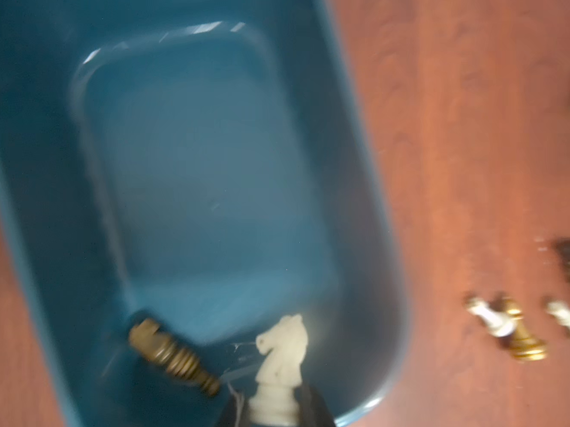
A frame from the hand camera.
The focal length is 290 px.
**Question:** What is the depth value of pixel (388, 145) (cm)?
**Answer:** 22.3

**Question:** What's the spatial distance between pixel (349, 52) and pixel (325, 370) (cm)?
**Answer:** 21.0

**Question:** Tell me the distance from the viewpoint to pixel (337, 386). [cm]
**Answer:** 15.4

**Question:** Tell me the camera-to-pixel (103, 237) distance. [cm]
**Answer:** 17.3

